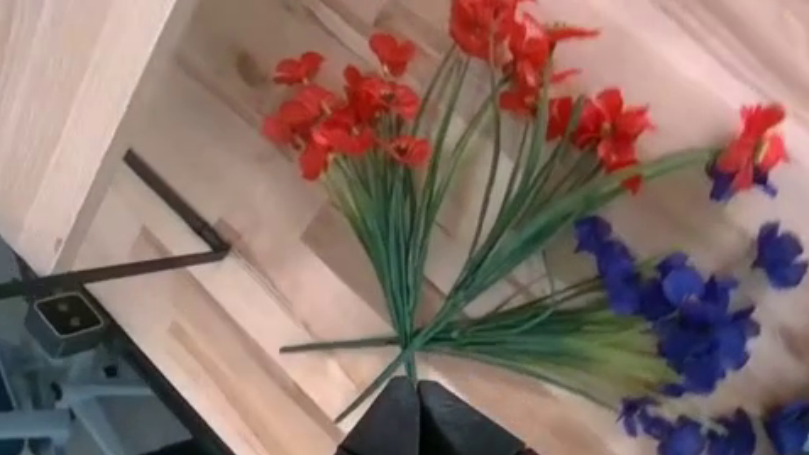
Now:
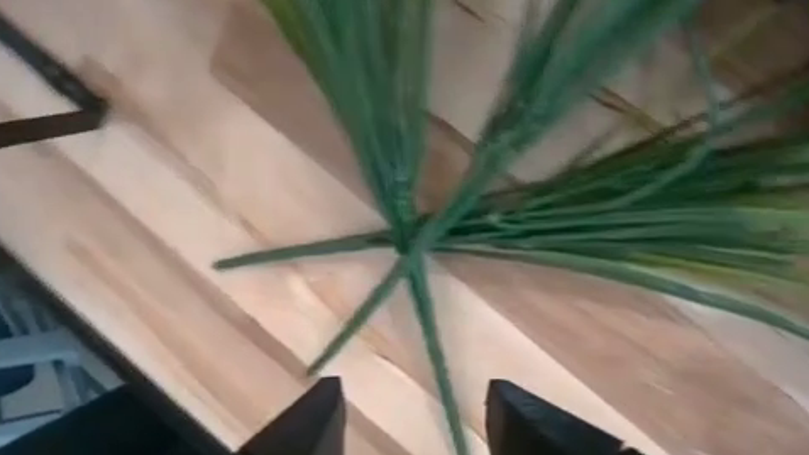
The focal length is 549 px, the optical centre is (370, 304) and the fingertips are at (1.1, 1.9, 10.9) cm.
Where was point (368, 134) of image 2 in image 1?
[393, 285]
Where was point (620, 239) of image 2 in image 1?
[514, 350]
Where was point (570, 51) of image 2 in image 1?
[495, 257]
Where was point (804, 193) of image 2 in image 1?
[594, 334]
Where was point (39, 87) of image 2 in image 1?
[184, 230]
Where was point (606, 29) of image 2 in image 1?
[513, 248]
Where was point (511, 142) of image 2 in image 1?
[464, 297]
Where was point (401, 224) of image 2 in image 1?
[406, 333]
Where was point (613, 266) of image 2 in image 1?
[514, 364]
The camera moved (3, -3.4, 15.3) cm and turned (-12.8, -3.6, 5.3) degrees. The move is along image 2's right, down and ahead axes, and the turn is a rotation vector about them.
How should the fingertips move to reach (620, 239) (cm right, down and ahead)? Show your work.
Match in image 1: (514, 350)
Lens distortion: small
Corrected for the turn = (514, 350) rotated by (12.8, 3.6, -5.3) degrees = (551, 211)
Parallax in x = 551 − 620 = -69 px
Pixels from centre = 551 − 370 = 181 px
Depth = (focal length × move right − pixels from centre × move ahead) / parallax = (549 × 3 − 181 × 15.3) / (-69) = (1647 − 2769.3) / (-69) = -1122.3 / (-69) = 16.3 cm
Right of the camera = (x − centre x) × depth / focal length = (620 − 370) × 16.3 / 549 = 7.4 cm
Down from the camera = (y − centre y) × depth / focal length = (239 − 304) × 16.3 / 549 = -1.9 cm
From the fingertips = (right, down, depth) − fingertips = (7.4, -1.9, 16.3) − (1.1, 1.9, 10.9) = (6.3, -3.8, 5.4) cm
Would the fingertips close on that exact spot? no
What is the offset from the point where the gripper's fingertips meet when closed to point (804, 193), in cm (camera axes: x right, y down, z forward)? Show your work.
Match in image 1: (594, 334)
Lens distortion: small
Corrected for the turn = (594, 334) rotated by (12.8, 3.6, -5.3) degrees = (636, 186)
Parallax in x = 636 − 804 = -168 px
Pixels from centre = 636 − 370 = 266 px
Depth = (focal length × move right − pixels from centre × move ahead) / parallax = (549 × 3 − 266 × 15.3) / (-168) = (1647 − 4069.8) / (-168) = -2422.8 / (-168) = 14.4 cm
Right of the camera = (x − centre x) × depth / focal length = (804 − 370) × 14.4 / 549 = 11.4 cm
Down from the camera = (y − centre y) × depth / focal length = (193 − 304) × 14.4 / 549 = -2.9 cm
From the fingertips = (right, down, depth) − fingertips = (11.4, -2.9, 14.4) − (1.1, 1.9, 10.9) = (10.3, -4.8, 3.5) cm
Would the fingertips close on that exact spot? no
